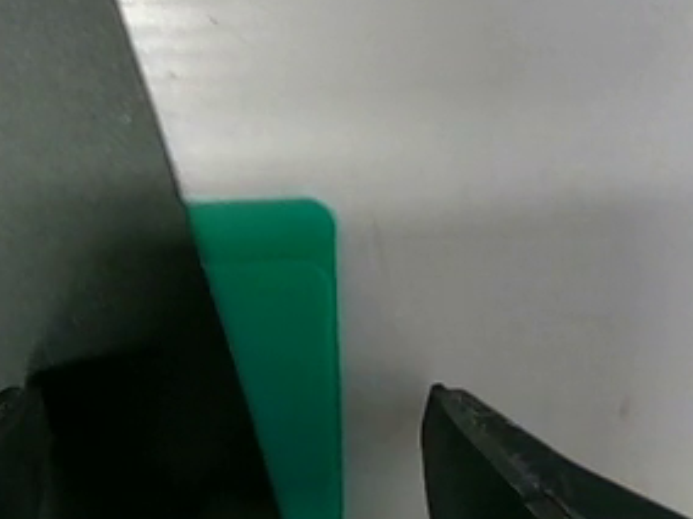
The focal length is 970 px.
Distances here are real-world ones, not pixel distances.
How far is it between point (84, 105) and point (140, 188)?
0.015m

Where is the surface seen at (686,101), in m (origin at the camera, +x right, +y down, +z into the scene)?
(0.049, -0.023, 0.146)

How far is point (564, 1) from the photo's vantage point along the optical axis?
14.0 centimetres

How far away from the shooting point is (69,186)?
0.140 meters

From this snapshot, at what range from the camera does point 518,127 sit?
5.69 inches

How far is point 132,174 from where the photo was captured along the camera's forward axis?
0.141 meters

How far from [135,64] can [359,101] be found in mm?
33

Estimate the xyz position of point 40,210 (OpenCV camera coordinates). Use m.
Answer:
(-0.046, -0.007, 0.141)

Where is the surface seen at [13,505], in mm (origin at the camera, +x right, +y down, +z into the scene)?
(-45, 33, 124)

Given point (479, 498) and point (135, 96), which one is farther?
point (135, 96)

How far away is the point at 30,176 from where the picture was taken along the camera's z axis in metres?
0.139

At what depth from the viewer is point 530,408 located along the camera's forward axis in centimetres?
15.6

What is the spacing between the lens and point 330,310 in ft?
0.485

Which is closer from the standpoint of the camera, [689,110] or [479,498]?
[479,498]

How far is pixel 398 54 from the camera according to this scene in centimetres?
14.0

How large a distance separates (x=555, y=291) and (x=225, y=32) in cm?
6.3

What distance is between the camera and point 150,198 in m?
0.142

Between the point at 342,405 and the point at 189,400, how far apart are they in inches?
0.96

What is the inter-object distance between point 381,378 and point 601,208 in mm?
42

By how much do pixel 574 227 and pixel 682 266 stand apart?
0.059ft

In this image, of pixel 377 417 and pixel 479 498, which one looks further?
pixel 377 417
